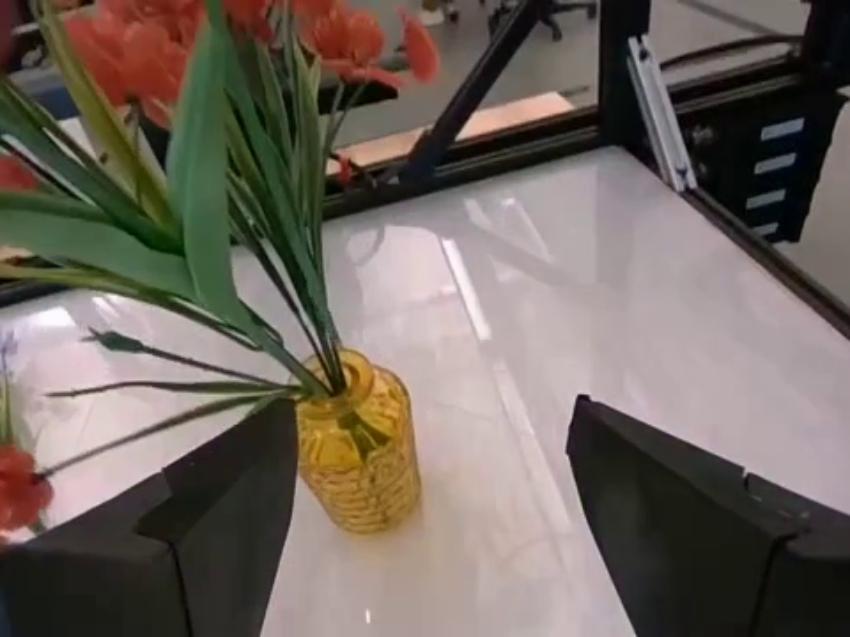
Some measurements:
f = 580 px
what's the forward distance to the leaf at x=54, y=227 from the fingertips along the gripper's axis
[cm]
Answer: Approx. 4.7 cm.
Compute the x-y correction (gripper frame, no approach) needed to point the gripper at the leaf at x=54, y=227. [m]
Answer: 0.094 m left, 0.029 m up.
